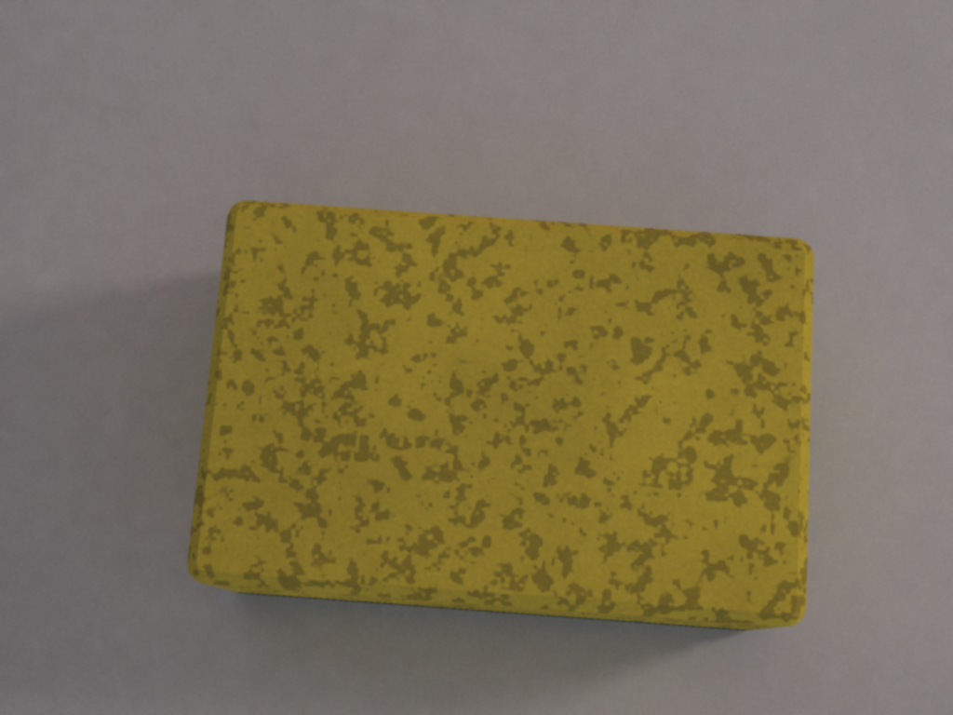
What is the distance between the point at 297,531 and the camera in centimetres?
23.1

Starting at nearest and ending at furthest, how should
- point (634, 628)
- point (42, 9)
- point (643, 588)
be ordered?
1. point (643, 588)
2. point (634, 628)
3. point (42, 9)

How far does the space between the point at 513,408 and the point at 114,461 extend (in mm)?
88

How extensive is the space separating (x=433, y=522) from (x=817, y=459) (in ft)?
0.282

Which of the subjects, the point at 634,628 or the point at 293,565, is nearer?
the point at 293,565

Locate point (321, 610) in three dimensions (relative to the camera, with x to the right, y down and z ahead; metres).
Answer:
(-0.030, 0.049, 0.267)

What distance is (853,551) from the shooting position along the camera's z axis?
0.884 feet

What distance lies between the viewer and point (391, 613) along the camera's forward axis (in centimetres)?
26.7

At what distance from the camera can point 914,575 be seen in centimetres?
26.8

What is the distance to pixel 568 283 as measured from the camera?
0.240m

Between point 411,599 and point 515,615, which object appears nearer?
point 411,599

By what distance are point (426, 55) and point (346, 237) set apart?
67 millimetres

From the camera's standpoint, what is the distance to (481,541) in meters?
0.230

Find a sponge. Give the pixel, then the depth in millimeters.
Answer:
(508, 417), 235 millimeters

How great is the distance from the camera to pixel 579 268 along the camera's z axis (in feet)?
0.788

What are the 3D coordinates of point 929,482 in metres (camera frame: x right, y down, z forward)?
(0.089, 0.025, 0.272)

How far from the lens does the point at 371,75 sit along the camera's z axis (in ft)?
0.953

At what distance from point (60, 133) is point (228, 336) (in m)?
0.079
